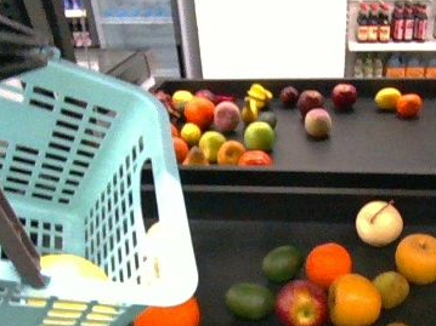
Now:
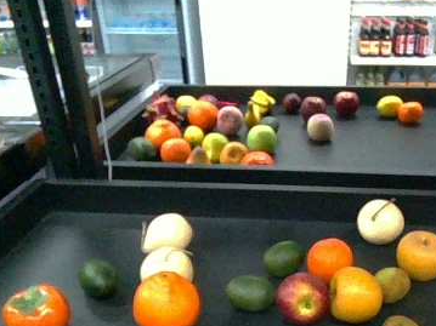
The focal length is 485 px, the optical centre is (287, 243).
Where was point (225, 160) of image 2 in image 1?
[222, 160]
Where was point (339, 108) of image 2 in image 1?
[337, 101]
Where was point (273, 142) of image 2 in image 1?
[271, 139]
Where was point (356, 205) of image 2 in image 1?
[354, 206]
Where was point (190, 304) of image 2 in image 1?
[191, 314]
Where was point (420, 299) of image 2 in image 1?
[419, 304]
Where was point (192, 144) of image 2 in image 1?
[189, 143]
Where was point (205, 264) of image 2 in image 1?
[204, 270]
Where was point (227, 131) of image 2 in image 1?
[224, 128]
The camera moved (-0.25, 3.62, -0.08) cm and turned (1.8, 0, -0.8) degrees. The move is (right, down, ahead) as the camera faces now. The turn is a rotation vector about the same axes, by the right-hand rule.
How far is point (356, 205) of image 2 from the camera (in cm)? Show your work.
Match in image 1: (354, 206)
Lens distortion: small
With the camera's turn undone = (354, 206) rotated by (-1.8, 0, 0.8) degrees = (354, 222)
Shift in y = 222 − 205 = 17 px
Pixels from centre = 222 − 243 = -21 px
Depth = (focal length × move down − pixels from centre × move ahead) ÷ shift = (485 × 3.62 − (-21) × (-0.08)) ÷ 17 = (1755.7 − 1.68) ÷ 17 = 1754.02 ÷ 17 = 103.2 cm
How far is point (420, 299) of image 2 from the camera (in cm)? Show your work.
Match in image 1: (419, 304)
Lens distortion: small
With the camera's turn undone = (419, 304) rotated by (-1.8, 0, 0.8) degrees = (419, 321)
Shift in y = 321 − 299 = 22 px
Pixels from centre = 321 − 243 = 78 px
Depth = (focal length × move down − pixels from centre × move ahead) ÷ shift = (485 × 3.62 − 78 × (-0.08)) ÷ 22 = (1755.7 − (-6.24)) ÷ 22 = 1761.94 ÷ 22 = 80.1 cm
